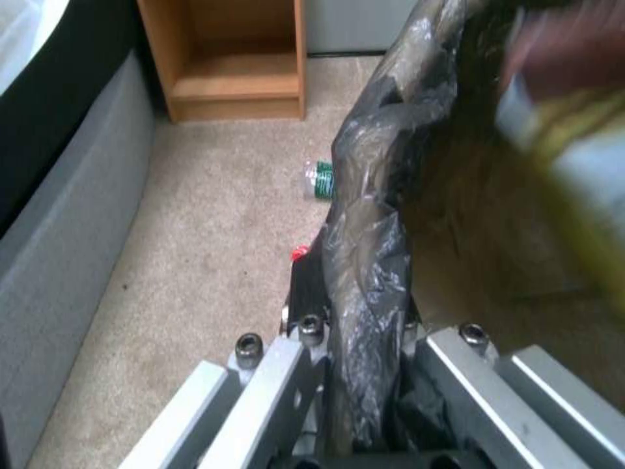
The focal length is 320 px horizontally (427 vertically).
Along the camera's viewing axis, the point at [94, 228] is 63.0 cm out.
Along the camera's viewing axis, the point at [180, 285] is 68.4 cm out.
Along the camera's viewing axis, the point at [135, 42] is 82.2 cm out.
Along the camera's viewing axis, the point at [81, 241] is 59.4 cm out.
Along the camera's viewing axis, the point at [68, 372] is 58.1 cm out.
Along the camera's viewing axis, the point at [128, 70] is 79.7 cm out.
